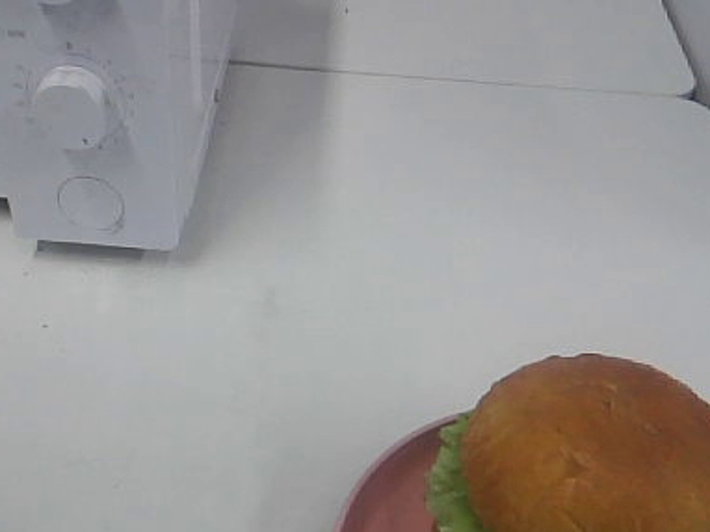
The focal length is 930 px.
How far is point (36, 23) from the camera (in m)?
0.42
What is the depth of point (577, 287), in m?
0.52
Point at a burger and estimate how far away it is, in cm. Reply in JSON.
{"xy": [595, 456], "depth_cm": 31.3}
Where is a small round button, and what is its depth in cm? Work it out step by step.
Location: (92, 205)
Opposite edges: (58, 203), (123, 203)
Size in pixels = 123 − 58 = 65 px
Actual size ≈ 3.5 cm
Distance = focal length × actual size / size in pixels = 930 × 3.5 / 65 = 50.1 cm
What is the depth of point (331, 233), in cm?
55.0
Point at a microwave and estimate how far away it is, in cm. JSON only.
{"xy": [49, 84], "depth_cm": 43.2}
